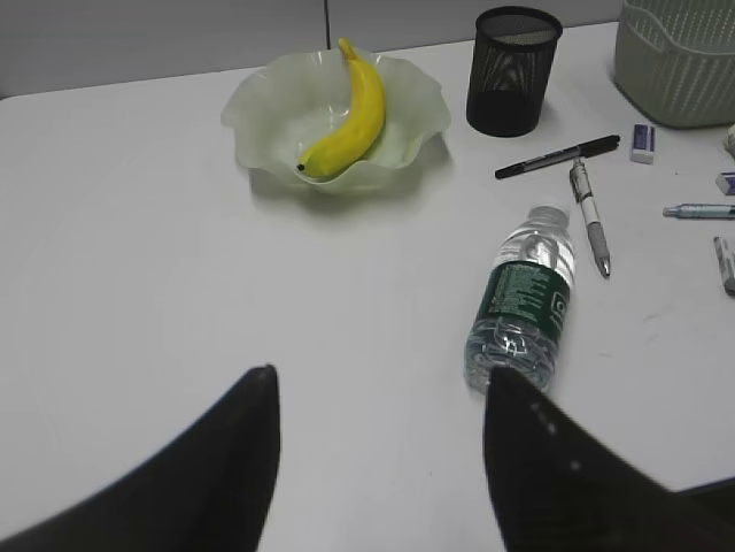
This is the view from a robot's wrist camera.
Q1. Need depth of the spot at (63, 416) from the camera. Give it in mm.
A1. 384

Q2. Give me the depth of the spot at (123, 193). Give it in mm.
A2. 538

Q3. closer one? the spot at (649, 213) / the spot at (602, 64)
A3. spot at (649, 213)

